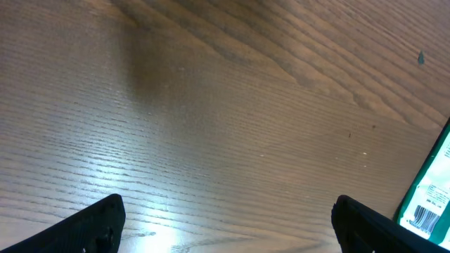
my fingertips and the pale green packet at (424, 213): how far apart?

0.372 m

